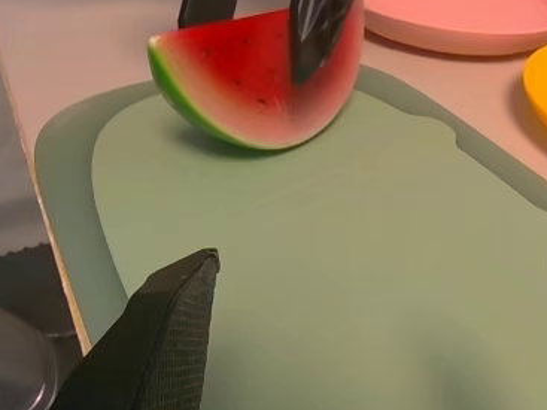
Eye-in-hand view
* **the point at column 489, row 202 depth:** 0.257 meters
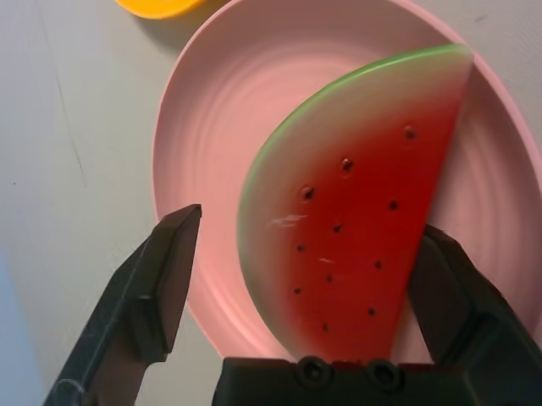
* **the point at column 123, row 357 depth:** 0.075 meters
